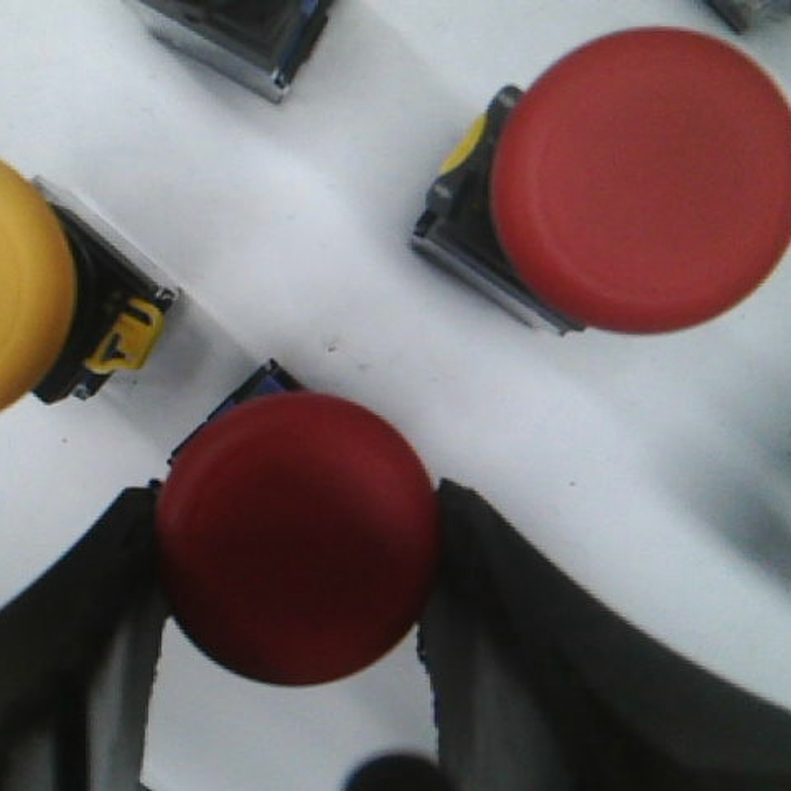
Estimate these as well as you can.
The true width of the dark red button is 3.9 centimeters.
